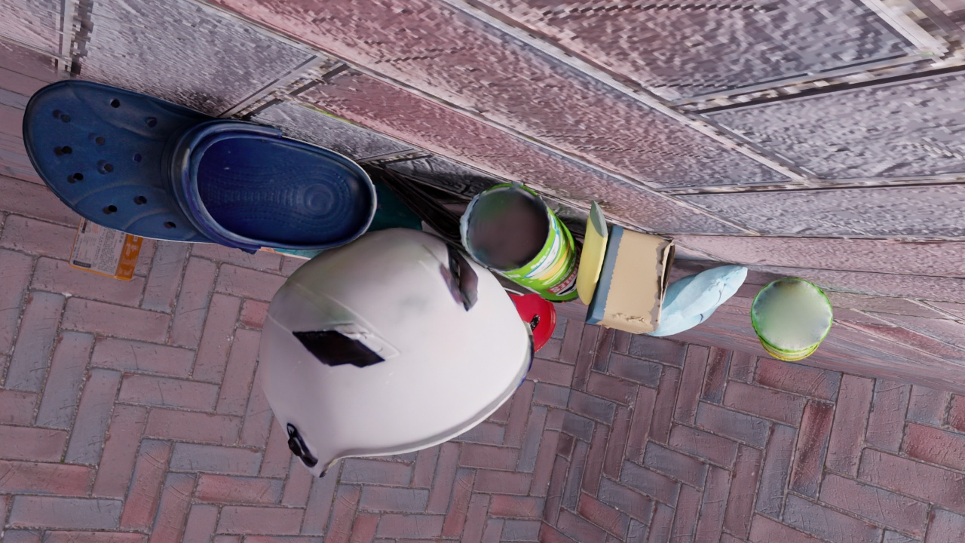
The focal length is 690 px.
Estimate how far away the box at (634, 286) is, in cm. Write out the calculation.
Edges: (642, 233), (620, 330)
Physical size ≈ 9.5 cm
Apparent size = √((642 − 620)² + (330 − 233)²) = 99 px
Distance from the camera = focal length × physical size ÷ apparent size = 690 × 9.5 ÷ 99 = 66.2 cm
